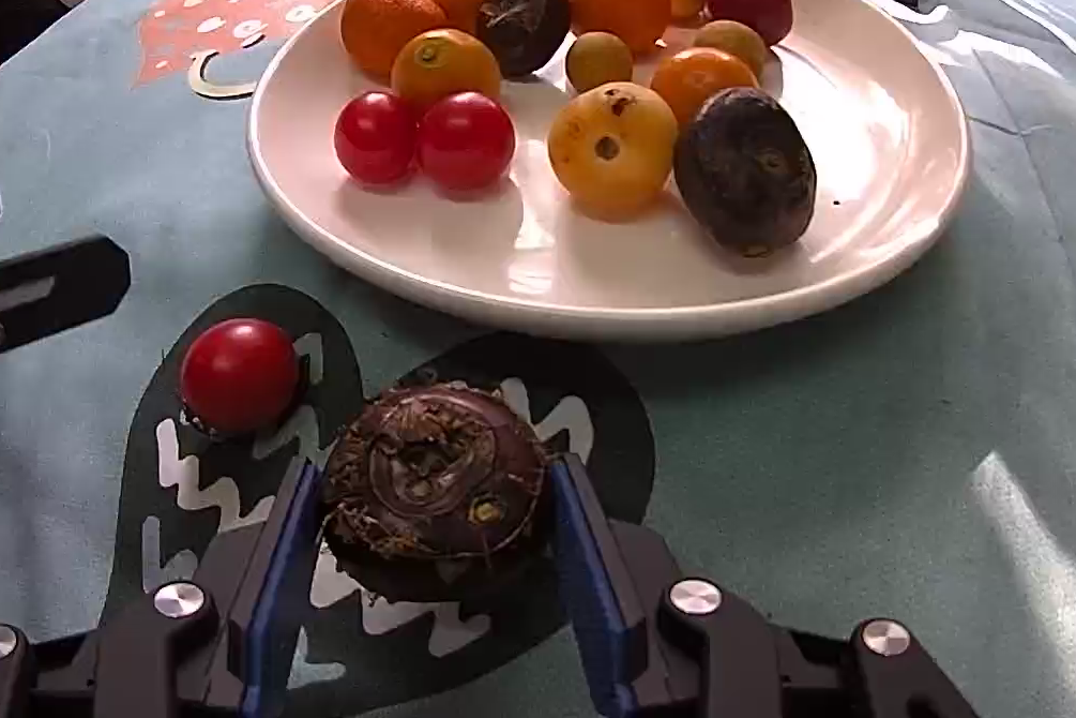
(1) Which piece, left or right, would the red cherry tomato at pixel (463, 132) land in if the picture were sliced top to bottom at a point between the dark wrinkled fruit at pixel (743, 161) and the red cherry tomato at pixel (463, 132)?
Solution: left
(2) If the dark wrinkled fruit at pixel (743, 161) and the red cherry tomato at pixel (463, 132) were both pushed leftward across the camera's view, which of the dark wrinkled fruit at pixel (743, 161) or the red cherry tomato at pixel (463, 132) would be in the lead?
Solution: the red cherry tomato
